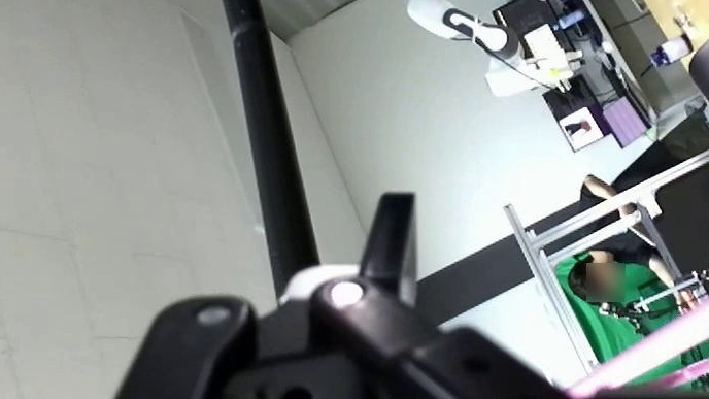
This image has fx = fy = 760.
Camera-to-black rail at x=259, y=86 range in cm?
43 centimetres

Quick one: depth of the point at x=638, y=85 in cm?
436 centimetres

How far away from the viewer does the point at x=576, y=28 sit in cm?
454 centimetres

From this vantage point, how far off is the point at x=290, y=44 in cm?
532 centimetres

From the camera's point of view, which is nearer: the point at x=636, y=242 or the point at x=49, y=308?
The point at x=49, y=308

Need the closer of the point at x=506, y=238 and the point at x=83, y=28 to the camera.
The point at x=83, y=28

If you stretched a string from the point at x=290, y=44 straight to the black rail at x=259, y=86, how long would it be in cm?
501 centimetres

